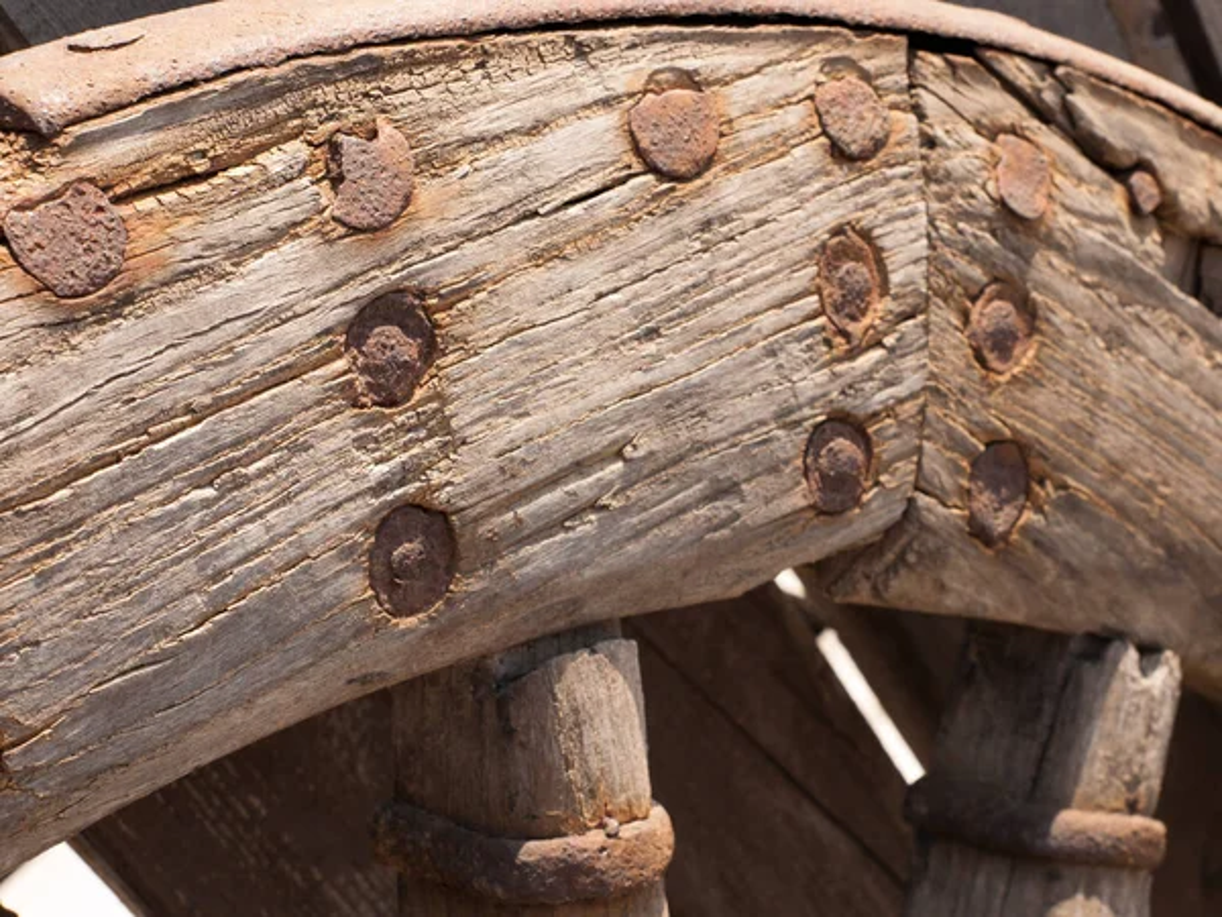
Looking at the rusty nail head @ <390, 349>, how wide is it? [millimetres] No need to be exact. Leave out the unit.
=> 24
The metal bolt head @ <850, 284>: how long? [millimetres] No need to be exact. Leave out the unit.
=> 25
